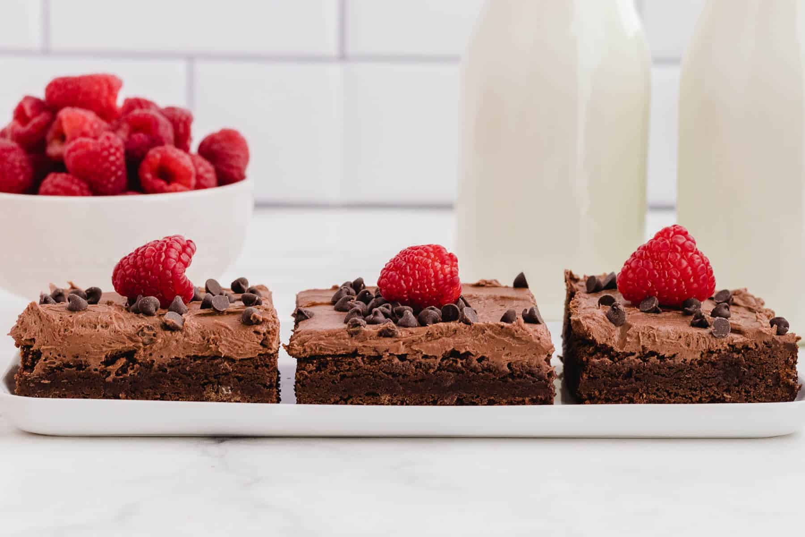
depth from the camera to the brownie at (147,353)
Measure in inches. ~13.6 in
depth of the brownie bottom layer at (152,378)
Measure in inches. ~13.7 in
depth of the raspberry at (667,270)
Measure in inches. ~14.4 in
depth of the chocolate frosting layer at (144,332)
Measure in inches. ~13.6 in
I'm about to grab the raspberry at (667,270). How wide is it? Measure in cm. ~1.9 cm
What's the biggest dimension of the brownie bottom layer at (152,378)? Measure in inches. ~2.4 in
